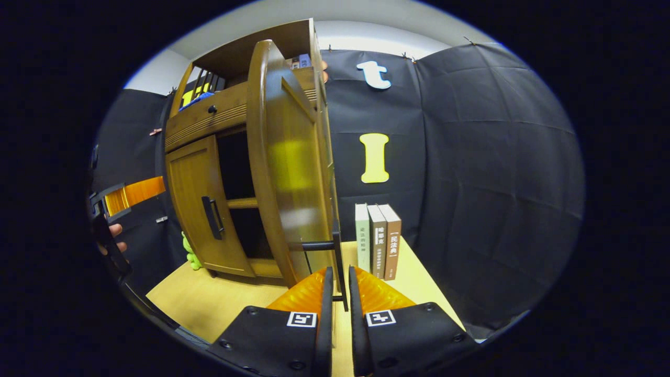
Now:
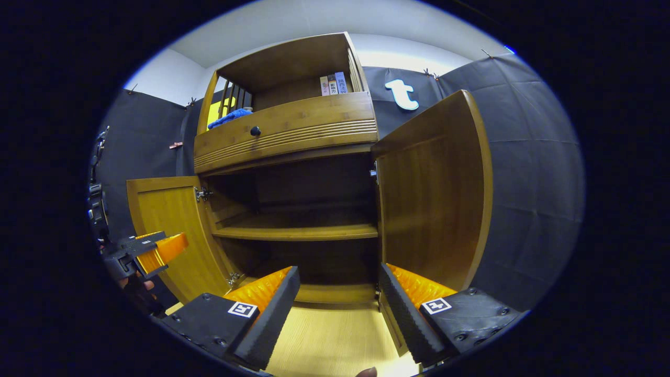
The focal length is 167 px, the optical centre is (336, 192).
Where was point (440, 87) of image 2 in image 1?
[417, 69]
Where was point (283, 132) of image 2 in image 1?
[235, 107]
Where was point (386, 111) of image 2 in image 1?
[355, 89]
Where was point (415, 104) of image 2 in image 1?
[387, 84]
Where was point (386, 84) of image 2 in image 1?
[358, 64]
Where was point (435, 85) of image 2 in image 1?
[411, 67]
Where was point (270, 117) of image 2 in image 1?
[226, 96]
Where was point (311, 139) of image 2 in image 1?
hidden
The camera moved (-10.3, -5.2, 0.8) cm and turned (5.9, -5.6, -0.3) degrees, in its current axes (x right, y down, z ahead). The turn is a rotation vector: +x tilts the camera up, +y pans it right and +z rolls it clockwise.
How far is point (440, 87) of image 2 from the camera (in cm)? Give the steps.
Match in image 1: (417, 69)
Lens distortion: too large to triangulate
Depth by eye ~ 84.5 cm
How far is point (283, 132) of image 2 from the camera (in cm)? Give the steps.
Match in image 1: (235, 107)
Lens distortion: too large to triangulate
Depth by eye ~ 36.4 cm
